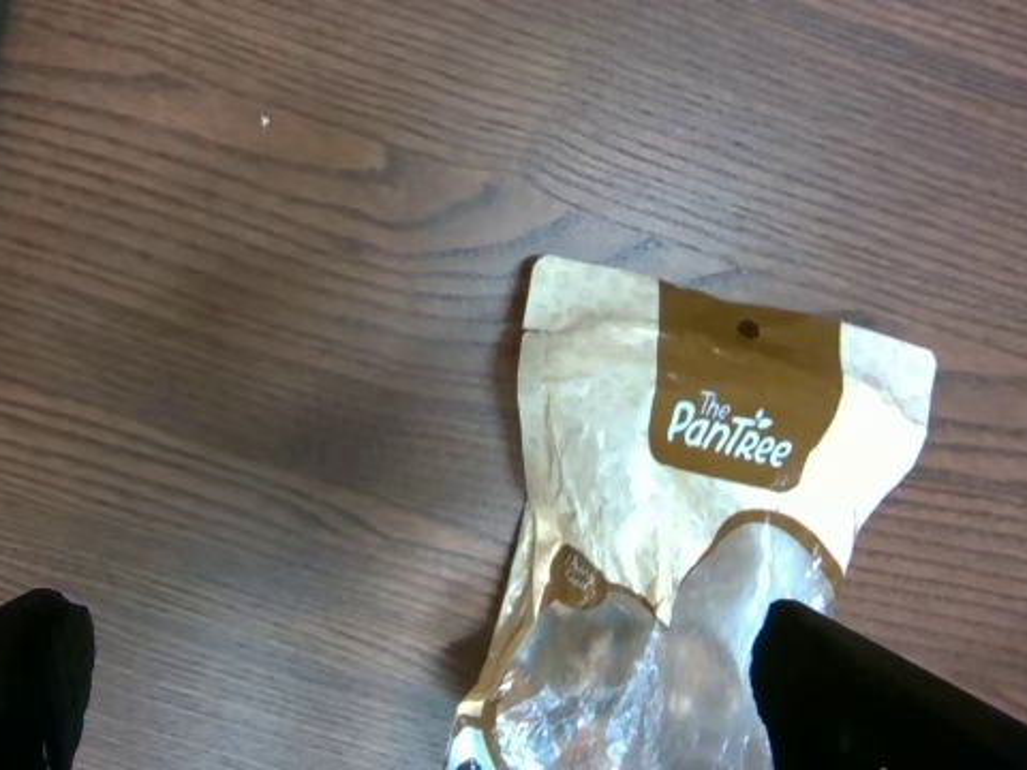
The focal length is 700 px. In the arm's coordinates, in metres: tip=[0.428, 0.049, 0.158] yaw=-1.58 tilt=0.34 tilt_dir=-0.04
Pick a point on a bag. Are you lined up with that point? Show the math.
Bag: at (732, 533)
Spot straight below the gripper: (406, 426)
Error right in the image ~ 0.112 m
Error up in the image ~ -0.031 m
Image right, in the arm's axes = (cos(yaw), sin(yaw)) = (cos(-1.58), sin(-1.58)) = (-0.009, -1.000)
Image up, in the arm's axes = (-sin(yaw), cos(yaw)) = (1.000, -0.009)
Move = error right * image right + error up * image up = 0.112 * (-0.009, -1.000) + (-0.031) * (1.000, -0.009) = (-0.032, -0.112) m
New position = tip + move = (0.428, 0.049) + (-0.032, -0.112) = (0.396, -0.063) m
Distance to move = sqrt((-0.032)**2 + (-0.112)**2) = 0.116 m
Lined up (within 0.02 m)? 0.116 >= 0.02, so no
